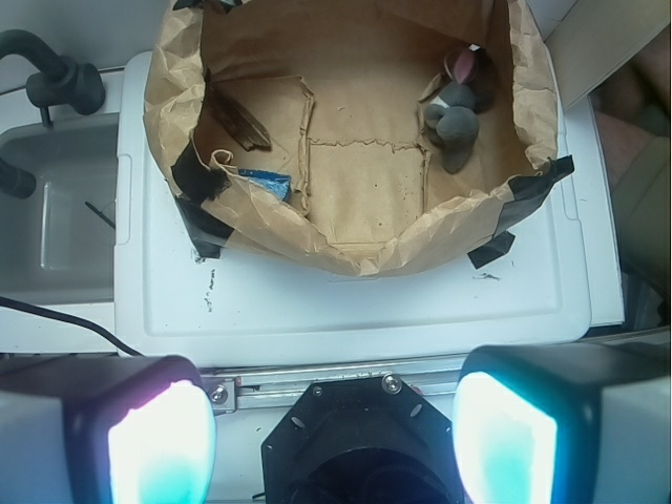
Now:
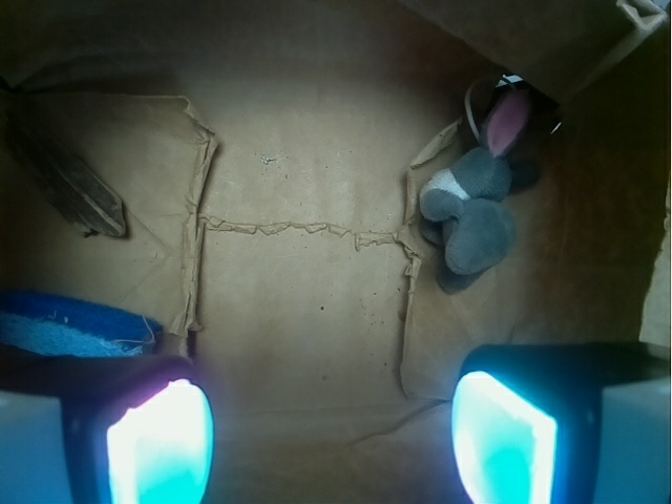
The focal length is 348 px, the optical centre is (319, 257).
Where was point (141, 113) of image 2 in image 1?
[274, 89]
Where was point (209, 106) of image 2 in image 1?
[309, 83]
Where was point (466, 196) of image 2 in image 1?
[447, 106]
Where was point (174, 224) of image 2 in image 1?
[294, 142]
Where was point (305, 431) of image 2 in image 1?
[369, 256]
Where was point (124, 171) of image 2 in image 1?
[267, 117]
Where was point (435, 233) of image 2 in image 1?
[437, 137]
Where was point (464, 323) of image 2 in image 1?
[461, 190]
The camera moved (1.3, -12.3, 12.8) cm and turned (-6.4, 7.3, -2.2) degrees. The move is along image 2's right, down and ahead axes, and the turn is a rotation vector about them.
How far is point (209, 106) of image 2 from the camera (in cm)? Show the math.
Match in image 1: (309, 83)
Lens distortion: small
Without the rotation = (309, 83) rotated by (6.4, -7.3, 2.2) degrees = (270, 28)
Disparity in y = 28 - 106 = -78 px
Pixels from centre = 28 - 257 = -229 px
Depth = (focal length × move down - pixels from centre × move ahead) / disparity = (348 × (-12.3) - (-229) × 12.8) / (-78) = (-4280.4 - (-2931.2)) / (-78) = -1349.2 / (-78) = 17.3 cm
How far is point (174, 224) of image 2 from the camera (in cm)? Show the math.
Match in image 1: (294, 142)
Lens distortion: small
Without the rotation = (294, 142) rotated by (6.4, -7.3, 2.2) degrees = (252, 93)
Disparity in y = 93 - 224 = -131 px
Pixels from centre = 93 - 257 = -164 px
Depth = (focal length × move down - pixels from centre × move ahead) / disparity = (348 × (-12.3) - (-164) × 12.8) / (-131) = (-4280.4 - (-2099.2)) / (-131) = -2181.2 / (-131) = 16.7 cm
